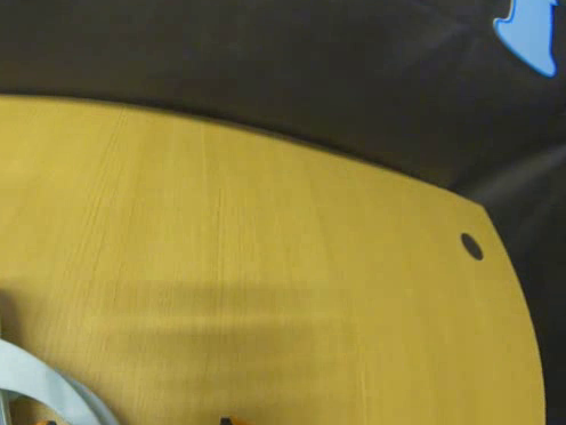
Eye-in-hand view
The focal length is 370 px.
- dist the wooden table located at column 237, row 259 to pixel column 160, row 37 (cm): 30.2
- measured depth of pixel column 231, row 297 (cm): 30.1
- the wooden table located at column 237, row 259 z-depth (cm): 33.4
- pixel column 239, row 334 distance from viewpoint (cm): 28.0
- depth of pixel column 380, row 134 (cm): 52.9
